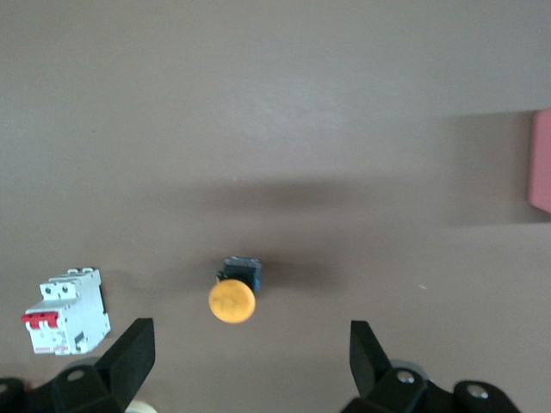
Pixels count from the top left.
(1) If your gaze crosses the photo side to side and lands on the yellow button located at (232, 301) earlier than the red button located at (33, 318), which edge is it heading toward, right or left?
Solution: Left.
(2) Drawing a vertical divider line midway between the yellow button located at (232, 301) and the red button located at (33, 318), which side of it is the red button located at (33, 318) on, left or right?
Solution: Left.
